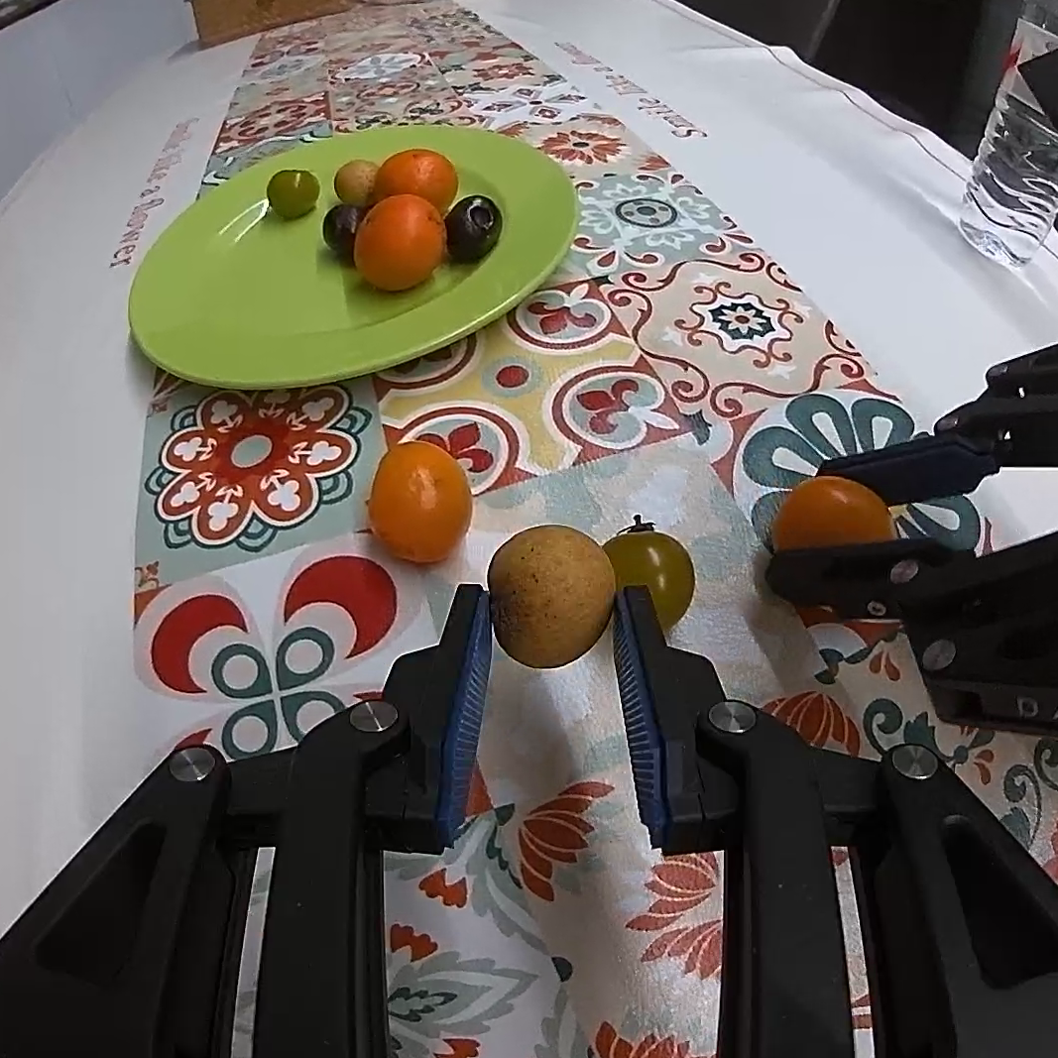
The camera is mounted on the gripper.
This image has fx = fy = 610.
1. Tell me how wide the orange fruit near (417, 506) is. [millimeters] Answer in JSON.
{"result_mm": 29}
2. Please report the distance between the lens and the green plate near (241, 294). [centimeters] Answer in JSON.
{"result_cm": 24.8}
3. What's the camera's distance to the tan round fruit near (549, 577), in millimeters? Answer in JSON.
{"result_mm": 114}
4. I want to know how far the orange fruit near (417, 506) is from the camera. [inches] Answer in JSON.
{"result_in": 6.3}
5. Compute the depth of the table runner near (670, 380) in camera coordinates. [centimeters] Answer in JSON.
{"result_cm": 21.9}
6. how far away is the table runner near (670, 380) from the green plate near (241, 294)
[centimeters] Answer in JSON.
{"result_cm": 19.3}
